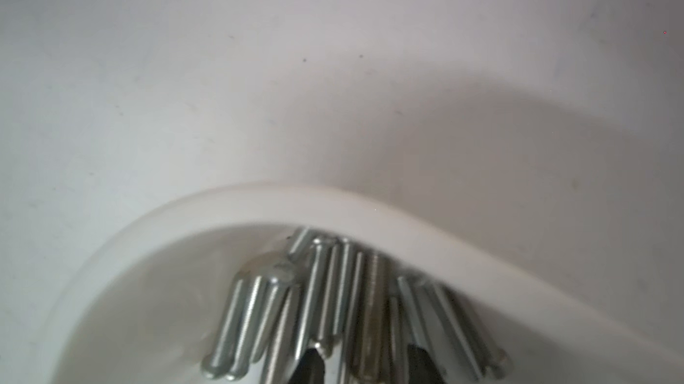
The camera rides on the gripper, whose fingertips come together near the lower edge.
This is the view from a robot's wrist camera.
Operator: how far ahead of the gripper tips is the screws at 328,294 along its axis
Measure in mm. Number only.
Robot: 16
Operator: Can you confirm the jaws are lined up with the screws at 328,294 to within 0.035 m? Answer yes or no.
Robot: yes
